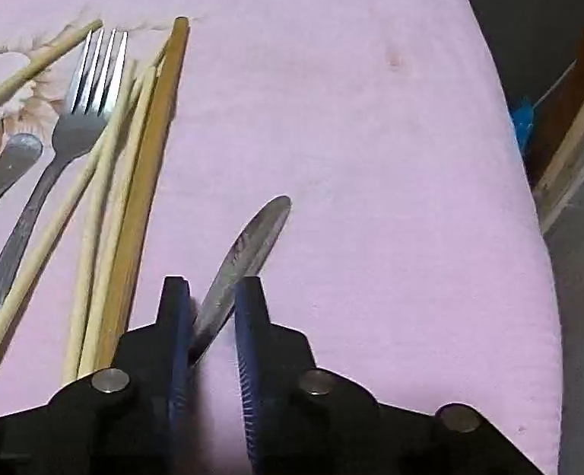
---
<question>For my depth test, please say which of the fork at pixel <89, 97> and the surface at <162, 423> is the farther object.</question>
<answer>fork at pixel <89, 97></answer>
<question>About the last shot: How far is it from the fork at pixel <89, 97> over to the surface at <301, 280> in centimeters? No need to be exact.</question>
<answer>12</answer>
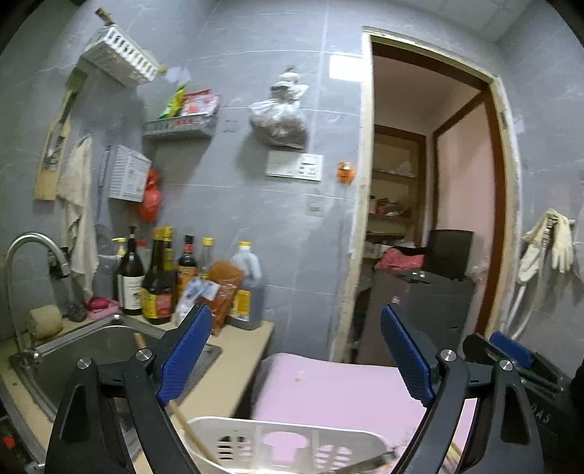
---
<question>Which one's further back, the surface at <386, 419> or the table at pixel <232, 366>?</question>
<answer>table at pixel <232, 366></answer>
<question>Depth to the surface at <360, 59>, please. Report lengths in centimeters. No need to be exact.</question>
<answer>69</answer>
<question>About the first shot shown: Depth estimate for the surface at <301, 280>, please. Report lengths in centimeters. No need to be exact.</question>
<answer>14</answer>
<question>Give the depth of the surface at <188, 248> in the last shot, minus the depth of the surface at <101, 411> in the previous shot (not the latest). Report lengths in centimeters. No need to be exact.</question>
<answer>62</answer>
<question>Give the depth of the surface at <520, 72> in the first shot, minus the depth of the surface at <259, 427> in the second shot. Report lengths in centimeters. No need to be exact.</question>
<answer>86</answer>
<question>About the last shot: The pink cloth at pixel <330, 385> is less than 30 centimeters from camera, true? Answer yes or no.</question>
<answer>no</answer>
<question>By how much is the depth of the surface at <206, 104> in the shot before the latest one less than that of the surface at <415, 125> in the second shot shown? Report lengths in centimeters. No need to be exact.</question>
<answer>162</answer>
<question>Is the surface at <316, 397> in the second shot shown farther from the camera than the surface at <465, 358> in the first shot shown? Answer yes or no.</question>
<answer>yes</answer>
